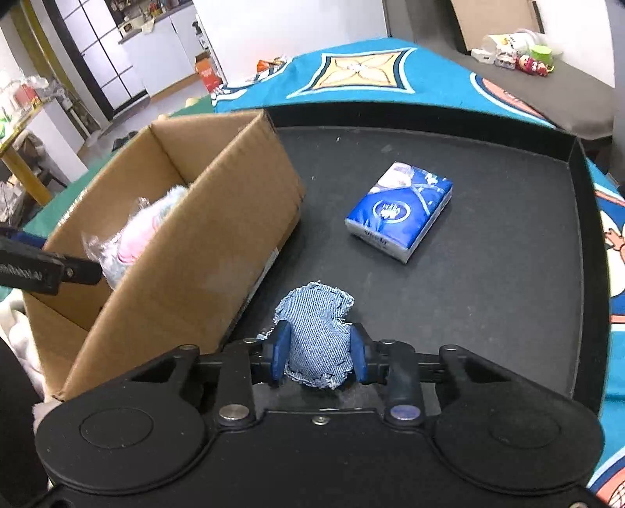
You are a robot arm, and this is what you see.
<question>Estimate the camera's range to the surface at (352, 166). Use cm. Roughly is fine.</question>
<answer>approximately 25 centimeters</answer>
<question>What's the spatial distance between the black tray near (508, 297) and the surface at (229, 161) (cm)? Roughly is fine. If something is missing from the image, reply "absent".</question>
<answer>approximately 18 centimeters</answer>
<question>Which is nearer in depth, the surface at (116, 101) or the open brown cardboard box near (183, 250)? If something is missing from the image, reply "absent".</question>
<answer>the open brown cardboard box near (183, 250)</answer>
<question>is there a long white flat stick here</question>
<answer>no</answer>
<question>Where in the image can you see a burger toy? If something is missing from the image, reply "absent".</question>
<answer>absent</answer>
